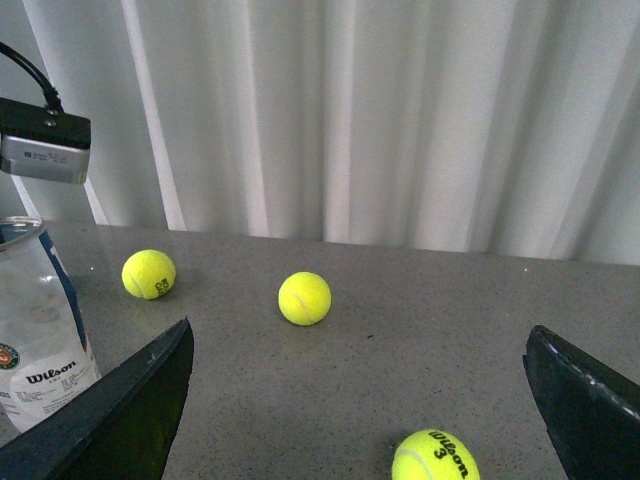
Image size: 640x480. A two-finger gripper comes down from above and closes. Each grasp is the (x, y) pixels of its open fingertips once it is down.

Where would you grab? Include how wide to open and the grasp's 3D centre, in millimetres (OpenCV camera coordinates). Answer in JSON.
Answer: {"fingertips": [[274, 305], [334, 294]], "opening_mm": 81, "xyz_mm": [-20, 72, 524]}

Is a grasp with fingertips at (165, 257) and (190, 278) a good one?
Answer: No

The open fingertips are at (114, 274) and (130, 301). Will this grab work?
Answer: No

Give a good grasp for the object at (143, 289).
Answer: [[119, 286], [177, 262]]

